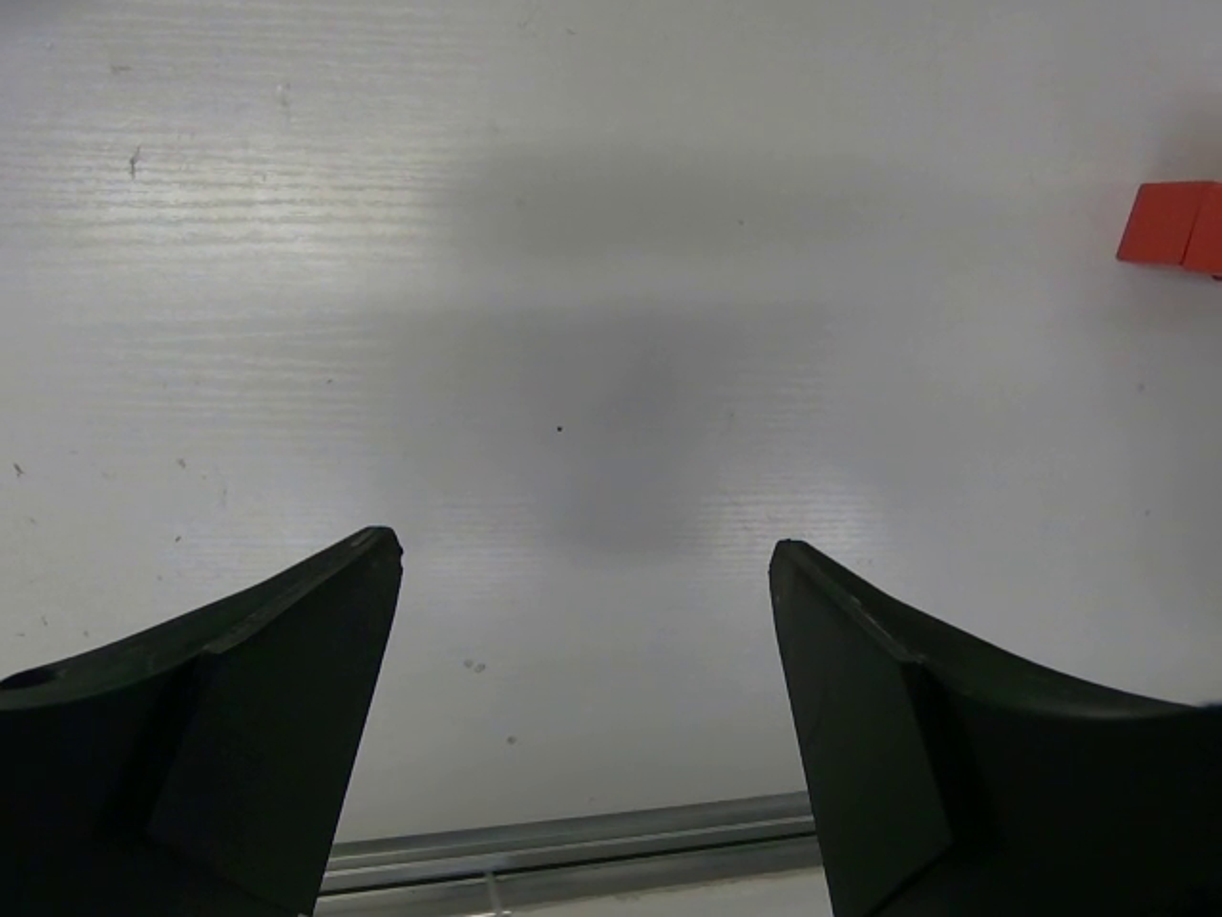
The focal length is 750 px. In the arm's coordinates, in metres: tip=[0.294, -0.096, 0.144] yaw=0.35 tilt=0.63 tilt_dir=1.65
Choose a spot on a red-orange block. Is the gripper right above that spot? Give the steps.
Red-orange block: at (1165, 218)
Going straight down, the gripper lands at: (525, 413)
Offset right in the image ≈ 0.242 m
Offset up in the image ≈ 0.071 m
Image right, in the arm's axes = (cos(yaw), sin(yaw)) = (cos(0.35), sin(0.35)) = (0.939, 0.343)
Image up, in the arm's axes = (-sin(yaw), cos(yaw)) = (-0.343, 0.939)
Move = offset right × image right + offset up × image up = 0.242 × (0.939, 0.343) + 0.071 × (-0.343, 0.939) = (0.203, 0.150) m
Goal = tip + move = (0.294, -0.096) + (0.203, 0.150) = (0.497, 0.054) m
Length of the move = √(0.203² + 0.150²) = 0.252 m
Lined up (within 0.02 m)? 0.252 ≥ 0.02, so no
